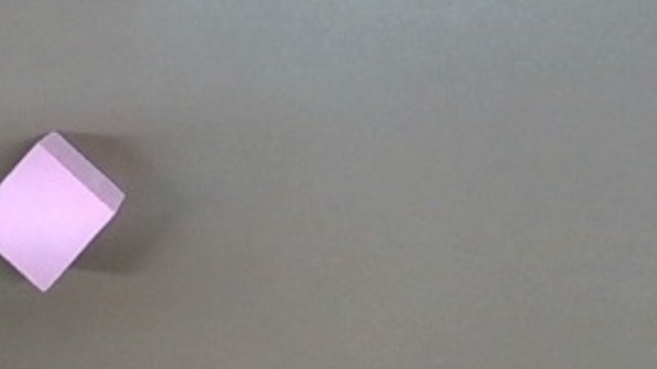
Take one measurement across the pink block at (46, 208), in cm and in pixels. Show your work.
Real span ~ 5.7 cm
Edge pixels: (10, 176), (86, 245)
Span in the image = sqrt((86 - 10)**2 + (245 - 176)**2) = 103 px
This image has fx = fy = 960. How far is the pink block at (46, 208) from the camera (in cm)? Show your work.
Depth = focal length * real span / span in the image = 960 * 5.7 / 103 = 53.1 cm
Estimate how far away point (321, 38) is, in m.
0.581
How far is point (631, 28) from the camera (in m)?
0.578
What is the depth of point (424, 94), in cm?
58.2
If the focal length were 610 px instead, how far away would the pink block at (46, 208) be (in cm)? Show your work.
Depth = focal length * real span / span in the image = 610 * 5.7 / 103 = 33.8 cm
